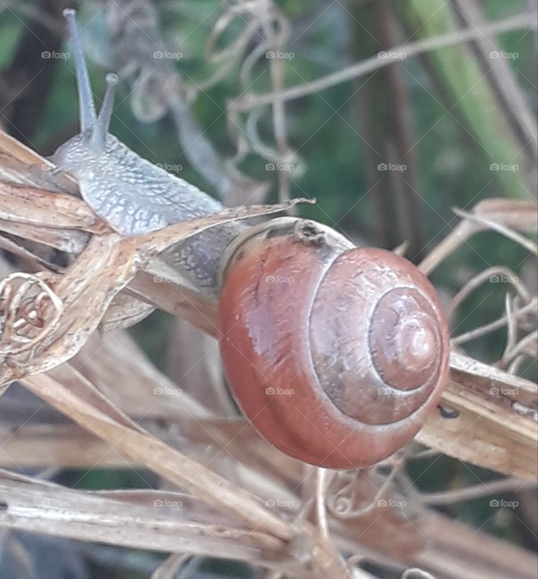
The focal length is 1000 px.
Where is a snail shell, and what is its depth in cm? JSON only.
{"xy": [330, 343], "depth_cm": 7.6}
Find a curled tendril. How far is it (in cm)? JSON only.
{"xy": [352, 494], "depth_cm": 9.1}
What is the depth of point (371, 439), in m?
0.077
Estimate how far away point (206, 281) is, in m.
0.085
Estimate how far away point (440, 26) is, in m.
0.102
